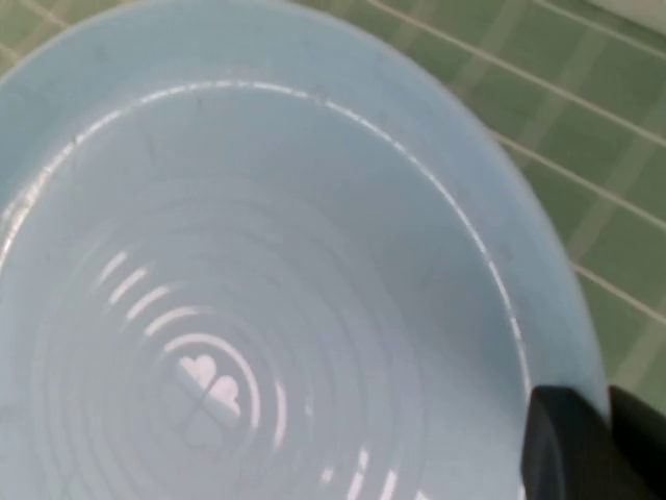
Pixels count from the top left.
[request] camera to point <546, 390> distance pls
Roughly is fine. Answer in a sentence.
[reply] The estimated depth of point <546, 390> from the camera is 11 cm.
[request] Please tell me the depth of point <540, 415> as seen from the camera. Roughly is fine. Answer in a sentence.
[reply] In this image, the depth of point <540, 415> is roughly 11 cm.
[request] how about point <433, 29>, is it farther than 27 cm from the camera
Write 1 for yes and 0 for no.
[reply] 1
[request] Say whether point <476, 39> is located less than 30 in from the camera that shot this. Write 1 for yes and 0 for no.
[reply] 1
